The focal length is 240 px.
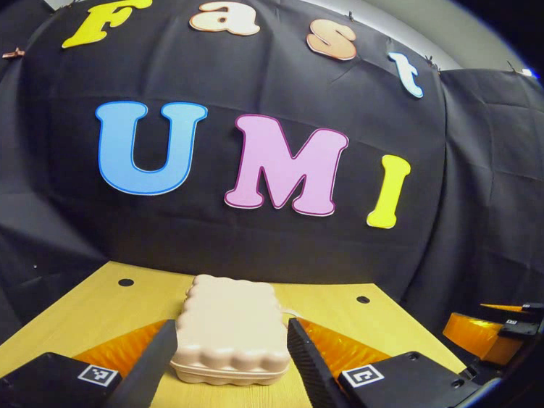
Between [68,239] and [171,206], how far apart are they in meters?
0.456

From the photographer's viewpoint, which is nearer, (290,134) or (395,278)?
(290,134)

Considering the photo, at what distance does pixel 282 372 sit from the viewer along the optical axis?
11.95 inches

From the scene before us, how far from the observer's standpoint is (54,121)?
0.458 metres

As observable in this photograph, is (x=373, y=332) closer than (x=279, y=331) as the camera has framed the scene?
No

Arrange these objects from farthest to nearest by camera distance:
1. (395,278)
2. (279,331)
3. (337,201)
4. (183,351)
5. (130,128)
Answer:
(395,278), (337,201), (130,128), (279,331), (183,351)

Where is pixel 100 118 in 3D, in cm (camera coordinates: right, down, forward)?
(-48.2, -29.9, 49.6)

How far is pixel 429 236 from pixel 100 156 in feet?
4.132

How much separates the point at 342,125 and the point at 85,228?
36.54 inches

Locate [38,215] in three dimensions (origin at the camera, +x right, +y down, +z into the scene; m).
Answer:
(-0.788, 0.030, 0.490)

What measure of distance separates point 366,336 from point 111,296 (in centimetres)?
78.3

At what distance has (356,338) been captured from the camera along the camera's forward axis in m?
0.533

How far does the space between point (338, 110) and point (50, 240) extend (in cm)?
109.1

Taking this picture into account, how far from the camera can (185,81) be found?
1.791ft

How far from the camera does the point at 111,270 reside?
2.198ft

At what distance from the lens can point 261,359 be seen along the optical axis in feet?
0.964

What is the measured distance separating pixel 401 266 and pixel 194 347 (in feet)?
2.880

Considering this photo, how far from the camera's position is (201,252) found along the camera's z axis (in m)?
0.697

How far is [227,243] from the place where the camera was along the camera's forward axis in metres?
0.697

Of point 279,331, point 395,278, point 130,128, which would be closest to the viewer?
point 279,331

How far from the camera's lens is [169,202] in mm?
617

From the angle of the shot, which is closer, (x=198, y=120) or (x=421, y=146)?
(x=198, y=120)

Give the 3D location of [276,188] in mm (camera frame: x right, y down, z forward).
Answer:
(13, -51, 655)
